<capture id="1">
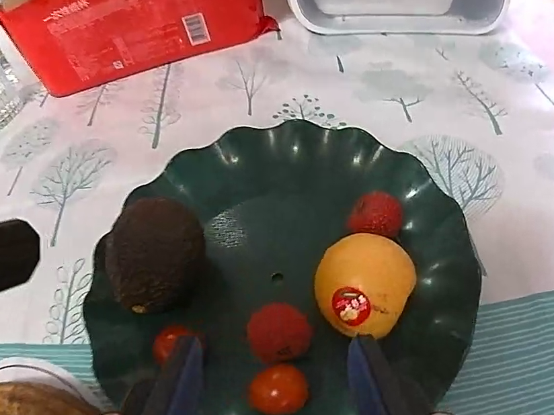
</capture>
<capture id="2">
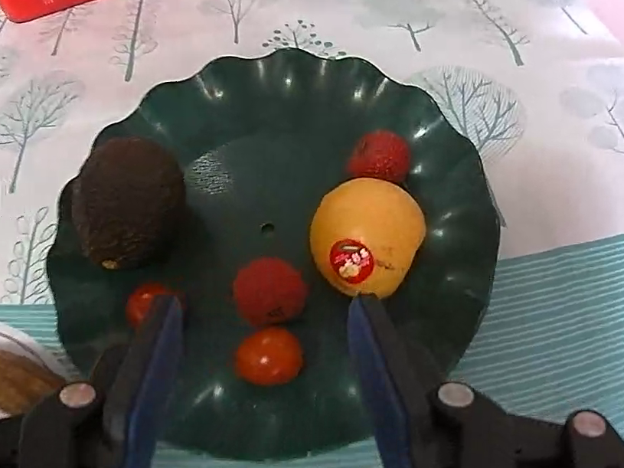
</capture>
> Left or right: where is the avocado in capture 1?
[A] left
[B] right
A
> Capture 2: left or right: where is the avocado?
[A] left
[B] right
A
